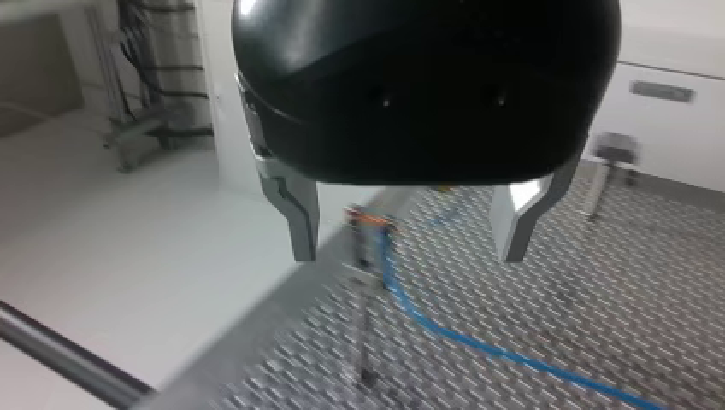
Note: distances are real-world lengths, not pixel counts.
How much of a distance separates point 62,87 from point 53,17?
31.6cm

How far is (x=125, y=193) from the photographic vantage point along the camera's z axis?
1.95 m

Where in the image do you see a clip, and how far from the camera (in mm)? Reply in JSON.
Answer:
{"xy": [358, 216], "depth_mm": 341}

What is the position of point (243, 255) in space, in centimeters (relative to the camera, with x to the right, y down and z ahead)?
(-39.5, 12.4, 166.5)

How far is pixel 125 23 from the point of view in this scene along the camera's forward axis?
6.209 ft

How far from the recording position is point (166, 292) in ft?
4.96

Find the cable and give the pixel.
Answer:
[445, 332]

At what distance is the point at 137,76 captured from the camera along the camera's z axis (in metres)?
2.04

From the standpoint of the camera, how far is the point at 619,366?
0.46m

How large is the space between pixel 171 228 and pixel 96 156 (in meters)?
0.69

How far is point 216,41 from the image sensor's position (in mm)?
1634

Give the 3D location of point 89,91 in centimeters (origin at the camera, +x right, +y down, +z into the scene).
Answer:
(-133.0, -60.2, 250.8)

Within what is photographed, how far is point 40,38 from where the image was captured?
7.560ft

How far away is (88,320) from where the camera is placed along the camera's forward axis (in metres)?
1.41

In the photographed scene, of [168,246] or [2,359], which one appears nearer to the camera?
[2,359]

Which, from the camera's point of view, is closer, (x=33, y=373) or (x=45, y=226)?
(x=33, y=373)

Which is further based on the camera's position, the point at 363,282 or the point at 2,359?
the point at 2,359

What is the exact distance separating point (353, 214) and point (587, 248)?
1.203 feet

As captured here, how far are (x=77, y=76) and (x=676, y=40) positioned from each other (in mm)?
2485
